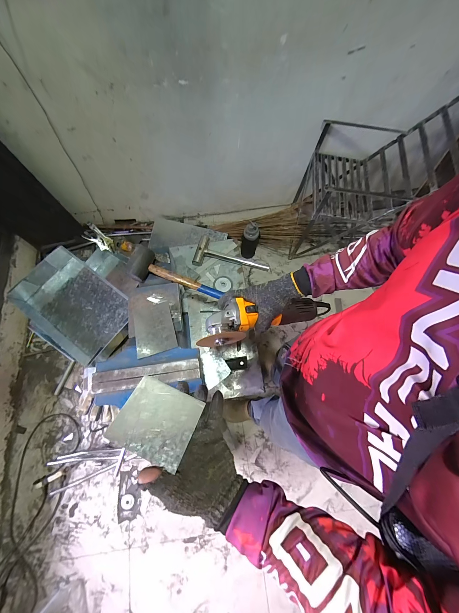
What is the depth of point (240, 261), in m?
0.887
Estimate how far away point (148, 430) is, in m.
0.337
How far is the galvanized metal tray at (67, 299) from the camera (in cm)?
78.5
